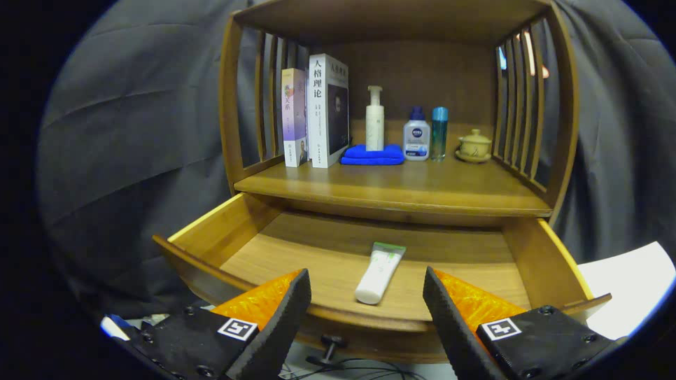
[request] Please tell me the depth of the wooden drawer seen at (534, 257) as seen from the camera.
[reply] around 21.4 centimeters
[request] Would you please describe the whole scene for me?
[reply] A wooden cabinet has a shelf holding two upright books, a folded blue cloth, several bottles and a small lidded pot. Below it, a pulled-out drawer holds a white tube with a green end. Two black and orange gripper fingers reach in from the bottom, and dark grey fabric hangs behind the cabinet.
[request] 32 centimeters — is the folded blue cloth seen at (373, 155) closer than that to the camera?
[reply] no
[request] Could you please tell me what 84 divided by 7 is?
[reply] 12
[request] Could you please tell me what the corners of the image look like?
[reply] Dark, with a rounded black border
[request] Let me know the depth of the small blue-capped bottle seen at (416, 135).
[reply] around 47.7 centimeters
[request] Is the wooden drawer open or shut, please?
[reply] Open
